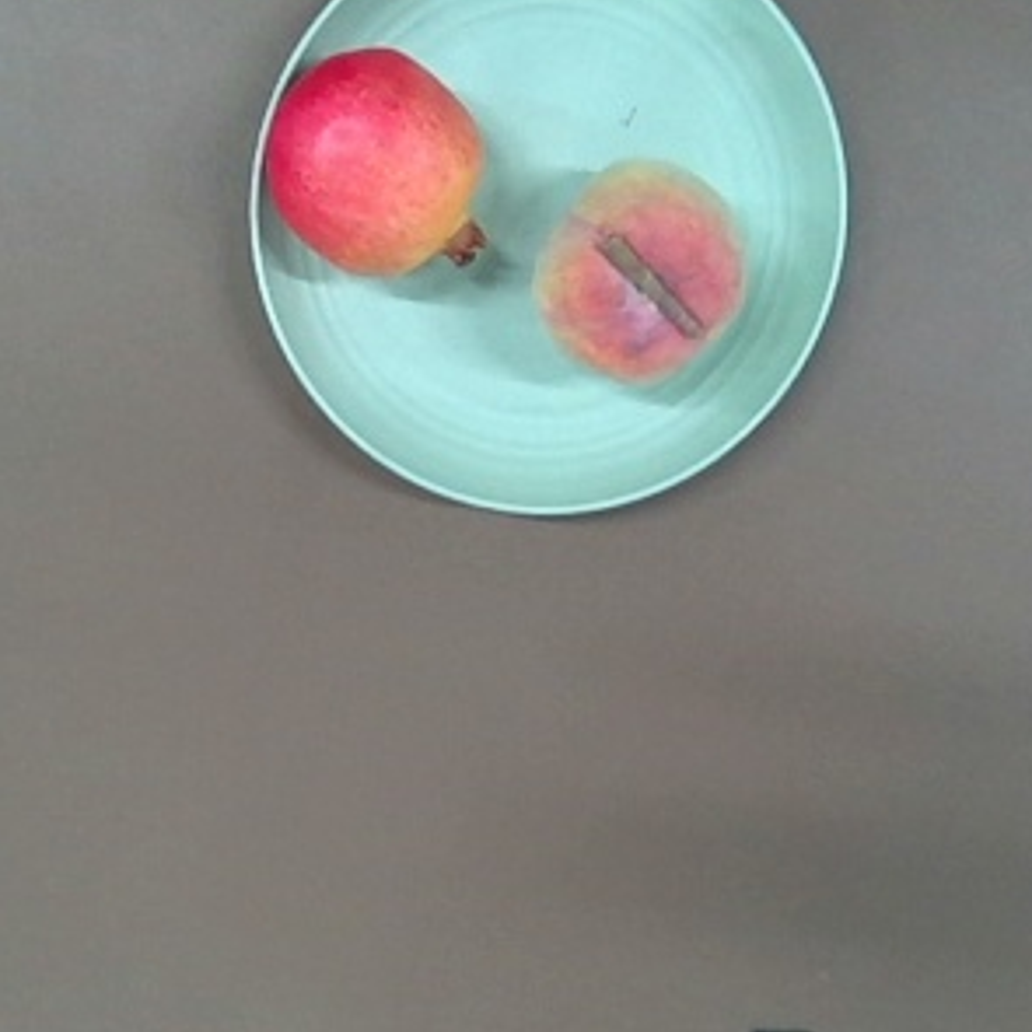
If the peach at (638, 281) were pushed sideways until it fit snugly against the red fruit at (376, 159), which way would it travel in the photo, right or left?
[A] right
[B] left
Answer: [B]
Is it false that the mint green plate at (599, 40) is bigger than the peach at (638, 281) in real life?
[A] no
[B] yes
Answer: [A]
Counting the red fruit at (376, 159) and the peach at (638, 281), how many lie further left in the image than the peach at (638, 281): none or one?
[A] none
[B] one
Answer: [B]
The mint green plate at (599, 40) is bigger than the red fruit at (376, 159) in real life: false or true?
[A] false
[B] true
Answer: [B]
